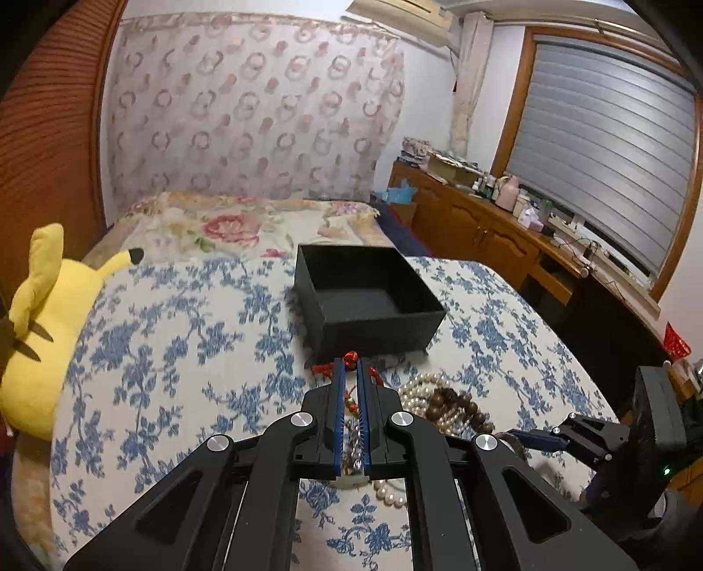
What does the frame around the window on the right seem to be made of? The window frame seems to be made of wood.
For this image, determine the depth of point (225, 201). Use m. Estimated at 1.219m.
Range to the open black box at (369, 299) in m? It's roughly 0.341m from the lens.
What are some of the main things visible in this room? There is a table with a floral cloth, an open box, beaded strands, a yellow plush toy, a bed, a curtain, cabinets and a window with a blind.
What's the camera depth reading for point (553, 392) in m? I'd estimate 0.268m.
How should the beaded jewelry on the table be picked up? Grip the strands gently and lift slowly so they don't snag or break.
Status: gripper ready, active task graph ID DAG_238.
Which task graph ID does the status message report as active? DAG_238
